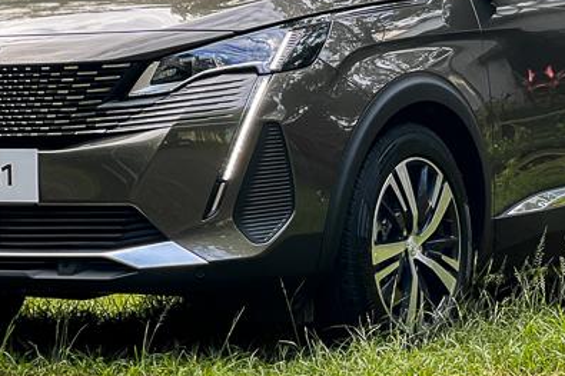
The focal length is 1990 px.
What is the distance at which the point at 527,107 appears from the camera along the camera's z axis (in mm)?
6515

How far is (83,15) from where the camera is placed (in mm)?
5888

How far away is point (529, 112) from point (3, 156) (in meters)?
1.83

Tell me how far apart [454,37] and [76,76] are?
130 centimetres

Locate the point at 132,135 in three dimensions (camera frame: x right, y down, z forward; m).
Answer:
(-0.42, -0.15, 5.57)

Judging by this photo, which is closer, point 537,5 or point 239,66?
point 239,66

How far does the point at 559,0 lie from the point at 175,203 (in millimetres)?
1857

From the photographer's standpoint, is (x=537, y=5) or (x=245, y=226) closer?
(x=245, y=226)

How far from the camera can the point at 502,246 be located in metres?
6.50

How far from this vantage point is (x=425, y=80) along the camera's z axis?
606cm

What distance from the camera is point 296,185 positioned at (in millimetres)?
5641

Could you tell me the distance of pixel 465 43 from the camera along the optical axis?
630cm

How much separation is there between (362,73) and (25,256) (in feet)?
3.67

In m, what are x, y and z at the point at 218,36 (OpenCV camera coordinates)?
(-0.18, -0.43, 5.65)

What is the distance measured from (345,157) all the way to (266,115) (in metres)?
0.31

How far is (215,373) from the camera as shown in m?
5.66

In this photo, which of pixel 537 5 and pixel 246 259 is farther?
pixel 537 5

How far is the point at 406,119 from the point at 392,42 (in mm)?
265

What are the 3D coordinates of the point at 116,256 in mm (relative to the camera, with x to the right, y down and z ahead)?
(-466, 193, 5609)

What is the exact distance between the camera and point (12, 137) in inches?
223

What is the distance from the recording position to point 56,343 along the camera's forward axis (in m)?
6.48
